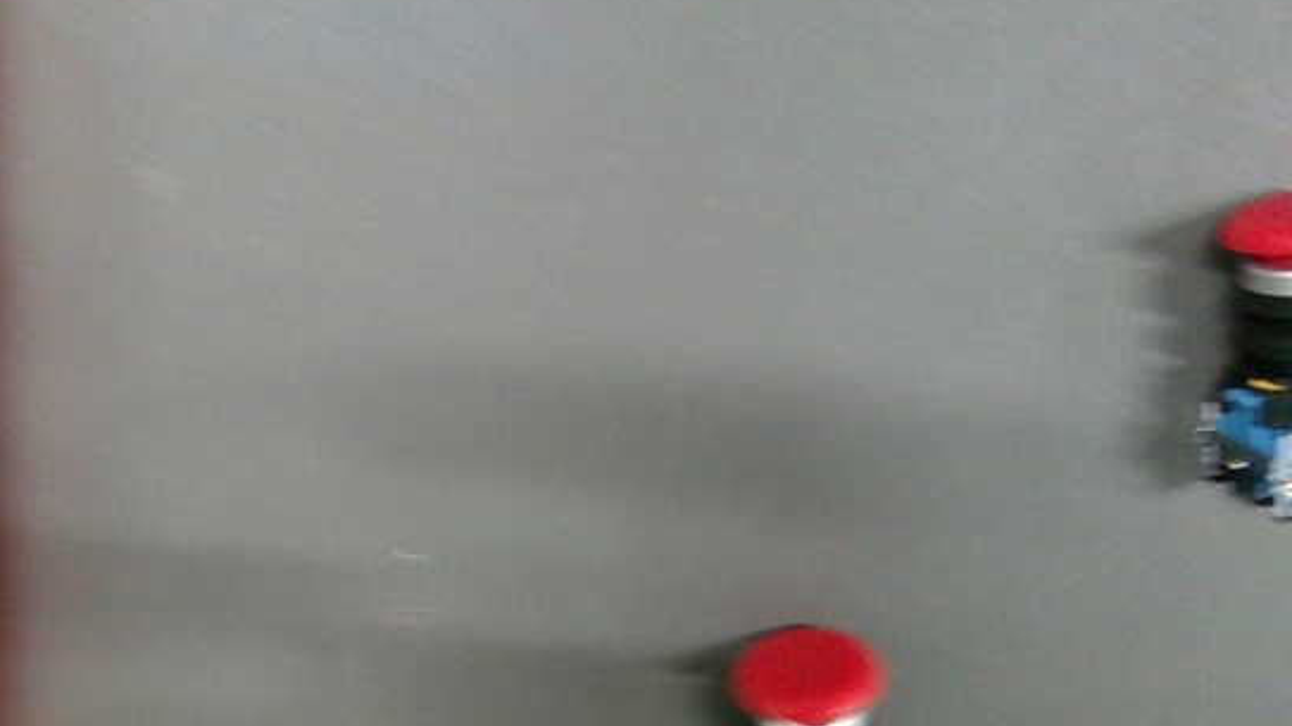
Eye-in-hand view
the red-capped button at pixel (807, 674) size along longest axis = 44 millimetres
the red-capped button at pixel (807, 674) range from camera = 264 millimetres
